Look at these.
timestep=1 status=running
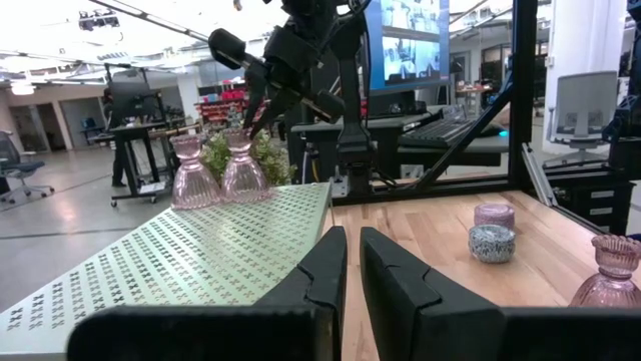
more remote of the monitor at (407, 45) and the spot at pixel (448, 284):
The monitor at (407, 45).
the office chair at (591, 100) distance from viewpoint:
110 inches.
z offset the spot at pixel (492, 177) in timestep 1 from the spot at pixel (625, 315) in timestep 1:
28 inches.
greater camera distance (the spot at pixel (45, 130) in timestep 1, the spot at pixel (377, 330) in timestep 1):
The spot at pixel (45, 130) in timestep 1.
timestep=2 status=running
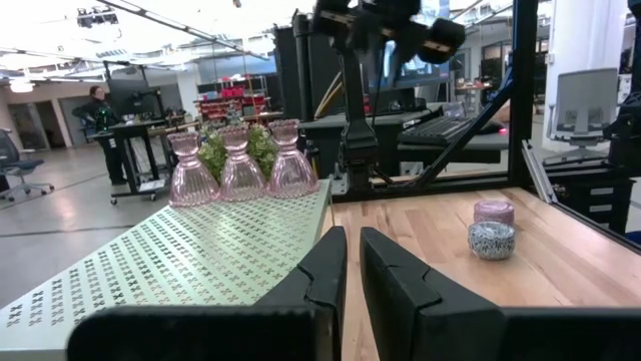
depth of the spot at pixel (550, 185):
25 inches.
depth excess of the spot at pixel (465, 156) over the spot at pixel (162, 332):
32 inches.
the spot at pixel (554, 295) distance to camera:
15 inches.
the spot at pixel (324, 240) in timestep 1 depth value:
4 inches.
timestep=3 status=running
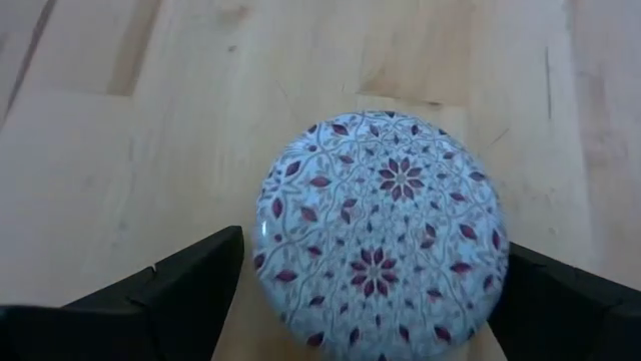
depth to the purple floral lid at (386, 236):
3 inches.
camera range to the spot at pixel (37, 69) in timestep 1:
167 inches.
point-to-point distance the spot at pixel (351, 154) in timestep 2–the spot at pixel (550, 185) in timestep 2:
16 inches.
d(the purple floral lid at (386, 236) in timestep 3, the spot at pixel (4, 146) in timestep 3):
6 inches.
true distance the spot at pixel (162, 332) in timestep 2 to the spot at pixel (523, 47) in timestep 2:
31 inches.
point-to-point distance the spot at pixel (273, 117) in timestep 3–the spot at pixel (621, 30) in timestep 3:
7 inches.
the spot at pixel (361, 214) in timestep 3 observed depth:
3 inches.
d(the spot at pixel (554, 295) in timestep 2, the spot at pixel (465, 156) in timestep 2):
20 inches.
